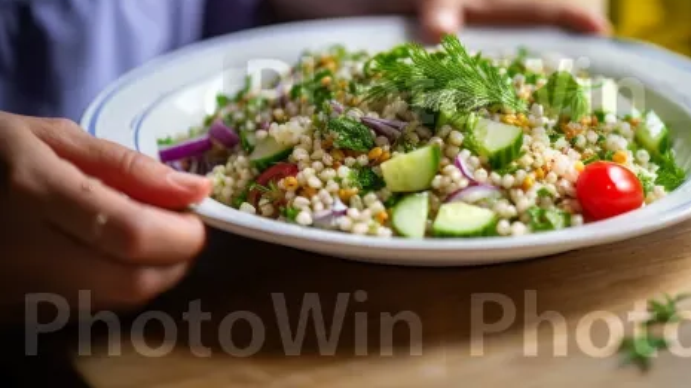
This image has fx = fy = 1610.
### Estimate the camera's range to the diced cucumber at (464, 220).
Depth: 23.9in.

### Report the longest visible dimension of the diced cucumber at (464, 220).
It comes to about 0.9in.

### between the white ceramic plate and the red onion slice at (474, 194) which is further from camera
The white ceramic plate is deeper.

### Tell me the distance from the viewpoint to the dill sprig at (443, 79).
25.9in.

